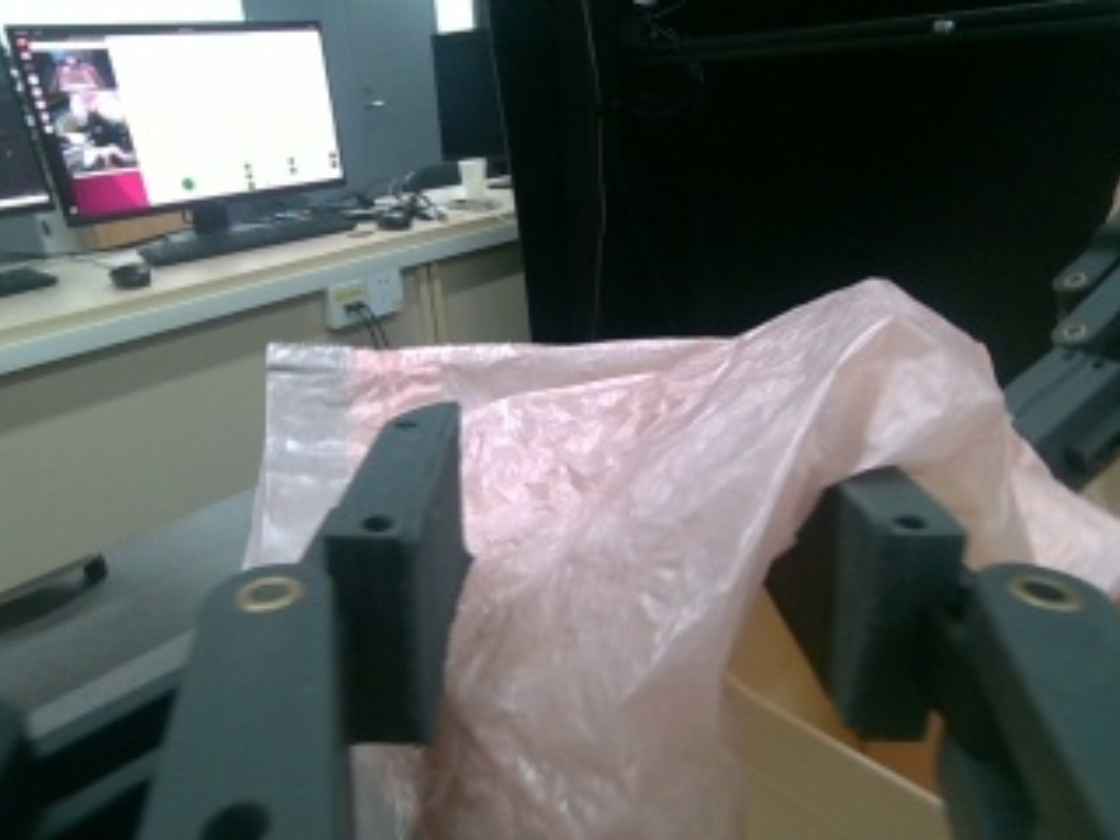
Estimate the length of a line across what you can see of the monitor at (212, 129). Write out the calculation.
True size ≈ 59.7 cm
Edges: (41, 132), (335, 127)
Size in the image = √((335 − 41)² + (132 − 127)²) = 294 px
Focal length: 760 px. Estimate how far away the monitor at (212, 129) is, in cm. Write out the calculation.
Depth = focal length × true size / size in the image = 760 × 59.7 / 294 = 154.3 cm
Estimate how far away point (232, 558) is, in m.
1.845
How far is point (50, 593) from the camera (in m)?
1.758
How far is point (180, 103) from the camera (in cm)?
153.6
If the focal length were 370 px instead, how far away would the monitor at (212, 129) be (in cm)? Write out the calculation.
Depth = focal length × true size / size in the image = 370 × 59.7 / 294 = 75.1 cm
